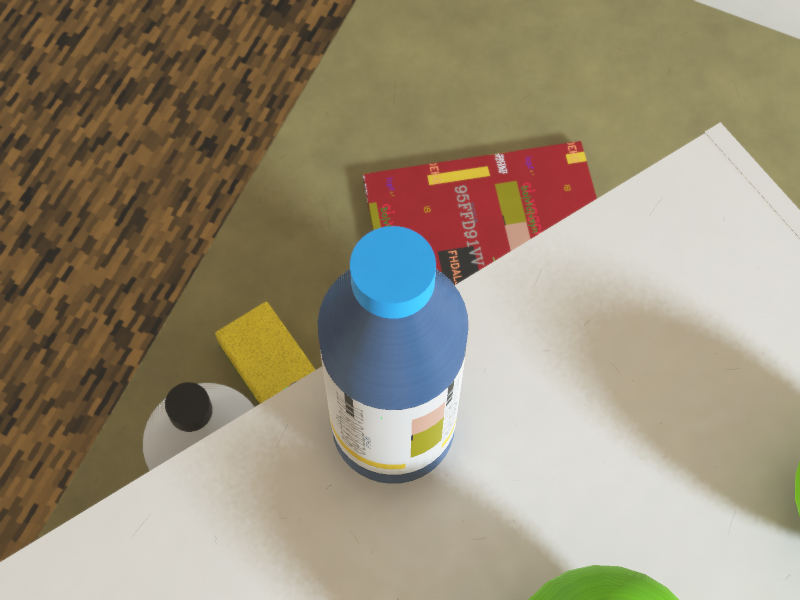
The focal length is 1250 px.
How far off is the sponge seen at 263,352 from the bottle seen at 393,357, in centimeters?
Answer:
71 centimeters
When you look at this picture and think about how far things are from the camera, which would you say is nearer, the bottle seen at 393,357 or the spot at 179,598?
Answer:
the bottle seen at 393,357
I'm wondering how far the spot at 452,264 is from the spot at 42,107. Answer in centimeters.
Answer:
115 centimeters
how far the spot at 505,200 from the spot at 442,257
Answer in centimeters.
Answer:
9 centimeters
